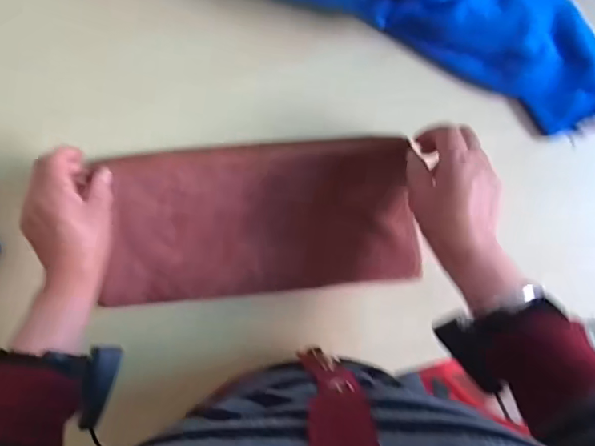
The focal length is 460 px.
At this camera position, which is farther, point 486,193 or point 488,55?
point 488,55

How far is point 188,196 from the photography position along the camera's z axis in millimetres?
475

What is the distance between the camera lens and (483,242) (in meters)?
0.398

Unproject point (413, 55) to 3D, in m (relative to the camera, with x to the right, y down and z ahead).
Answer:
(0.126, -0.184, 0.524)

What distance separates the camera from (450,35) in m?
0.497

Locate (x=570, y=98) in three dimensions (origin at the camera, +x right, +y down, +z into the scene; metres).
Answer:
(0.281, -0.129, 0.513)

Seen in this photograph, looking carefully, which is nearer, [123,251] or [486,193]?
[486,193]

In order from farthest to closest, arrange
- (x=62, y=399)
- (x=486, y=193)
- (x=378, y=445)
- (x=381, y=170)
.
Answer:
(x=381, y=170)
(x=486, y=193)
(x=62, y=399)
(x=378, y=445)

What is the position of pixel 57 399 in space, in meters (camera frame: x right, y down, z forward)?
(-0.195, 0.144, 0.361)

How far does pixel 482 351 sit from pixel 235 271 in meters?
0.229

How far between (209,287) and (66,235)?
5.69 inches

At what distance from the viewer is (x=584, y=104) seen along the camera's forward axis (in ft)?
1.693

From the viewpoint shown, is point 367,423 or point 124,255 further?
point 124,255

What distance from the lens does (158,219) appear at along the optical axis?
1.545 ft

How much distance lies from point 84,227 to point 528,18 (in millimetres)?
475

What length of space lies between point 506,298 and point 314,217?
182 mm

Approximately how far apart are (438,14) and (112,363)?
0.463 metres

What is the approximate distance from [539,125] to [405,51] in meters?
0.162

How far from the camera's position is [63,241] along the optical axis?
15.31 inches

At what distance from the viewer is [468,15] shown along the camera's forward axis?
1.563ft

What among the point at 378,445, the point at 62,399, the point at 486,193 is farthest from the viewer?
the point at 486,193

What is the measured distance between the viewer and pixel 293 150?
1.547ft

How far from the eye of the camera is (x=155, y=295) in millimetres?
458
